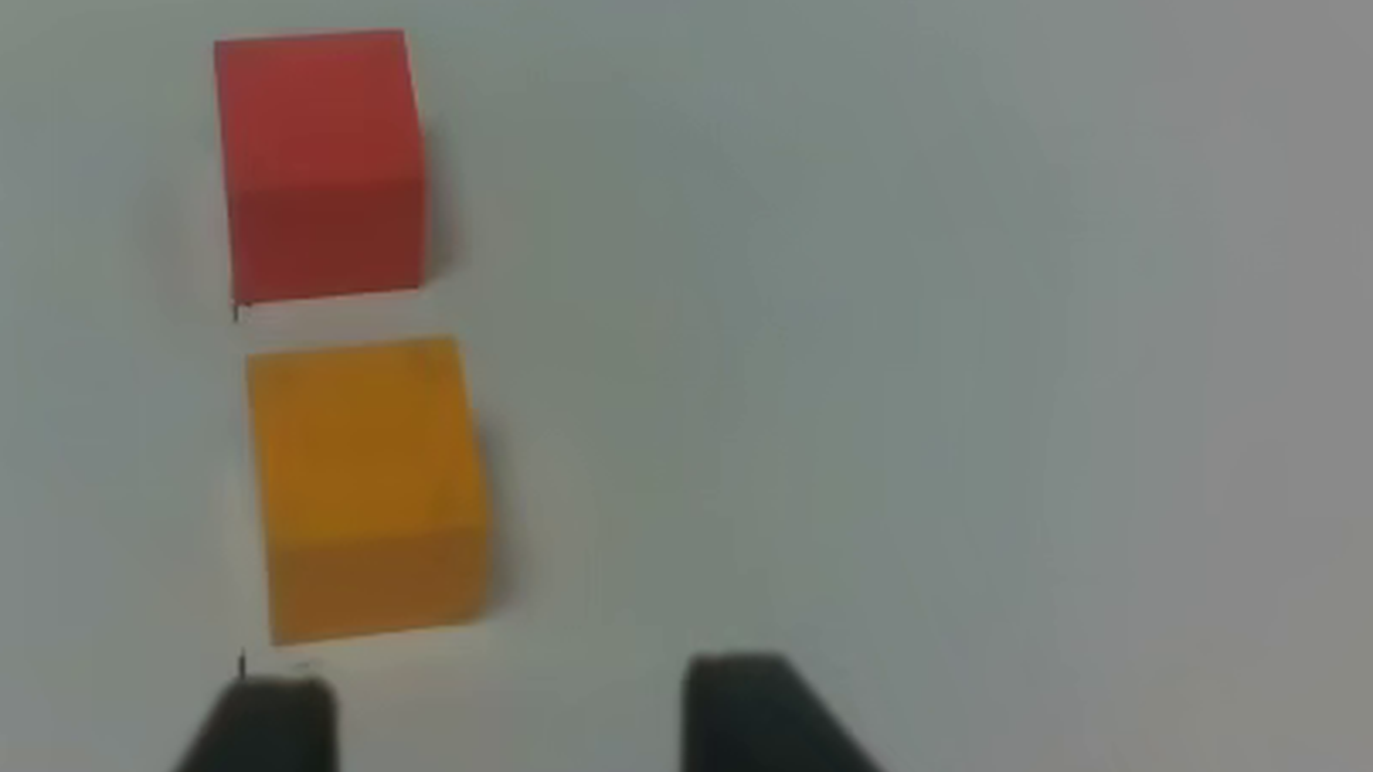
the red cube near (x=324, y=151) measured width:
0.039 m
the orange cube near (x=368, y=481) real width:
0.040 m
